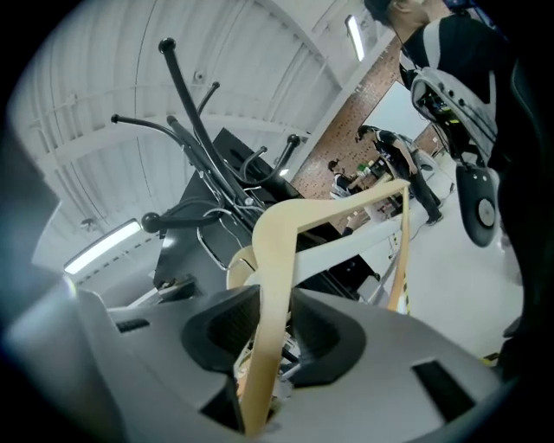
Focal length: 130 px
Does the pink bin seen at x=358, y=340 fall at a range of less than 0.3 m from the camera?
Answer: The camera can't see the pink bin from here.
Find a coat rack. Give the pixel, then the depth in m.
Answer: x=192, y=115, 0.13 m
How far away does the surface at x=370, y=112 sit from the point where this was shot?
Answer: 2.01 m
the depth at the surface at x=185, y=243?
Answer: 0.54 m
